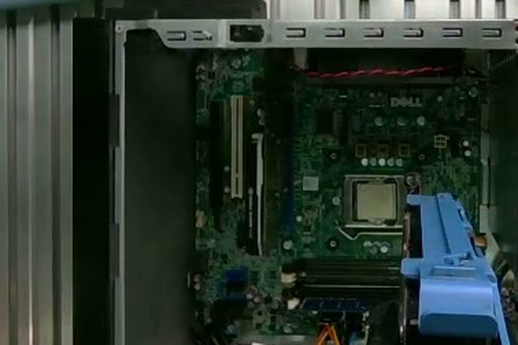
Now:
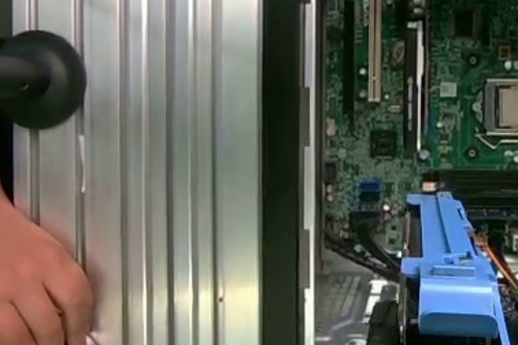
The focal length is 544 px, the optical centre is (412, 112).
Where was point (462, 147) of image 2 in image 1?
[324, 238]
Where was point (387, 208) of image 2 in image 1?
[250, 297]
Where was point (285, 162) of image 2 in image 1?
[94, 293]
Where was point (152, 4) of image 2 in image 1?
[38, 98]
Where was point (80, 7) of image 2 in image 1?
out of view
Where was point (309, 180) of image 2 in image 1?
[117, 308]
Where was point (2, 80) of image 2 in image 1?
out of view
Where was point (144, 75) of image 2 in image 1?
[31, 165]
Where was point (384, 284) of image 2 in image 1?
out of view
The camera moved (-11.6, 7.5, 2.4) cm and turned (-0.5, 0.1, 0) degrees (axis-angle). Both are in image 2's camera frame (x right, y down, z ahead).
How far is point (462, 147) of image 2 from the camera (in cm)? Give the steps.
Same point in image 1: (324, 238)
Lens distortion: small
With the camera's turn undone = (324, 238) rotated by (0.5, -0.1, 0) degrees = (323, 233)
Disparity in x = 323 - 462 = -139 px
Pixels from centre = 323 - 412 = -89 px
Depth = (focal length · move right - pixels from centre · move ahead) / disparity = (544 · (-11.6) - (-89) · 2.4) / (-139) = (-6310.4 - (-213.6)) / (-139) = -6096.8 / (-139) = 43.9 cm
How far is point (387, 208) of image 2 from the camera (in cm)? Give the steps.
Same point in image 1: (250, 297)
Lens distortion: small
With the camera's turn undone = (250, 297) rotated by (0.5, -0.1, 0) degrees = (249, 292)
Disparity in x = 249 - 387 = -138 px
Pixels from centre = 249 - 412 = -163 px
Depth = (focal length · move right - pixels from centre · move ahead) / disparity = (544 · (-11.6) - (-163) · 2.4) / (-138) = (-6310.4 - (-391.2)) / (-138) = -5919.2 / (-138) = 42.9 cm
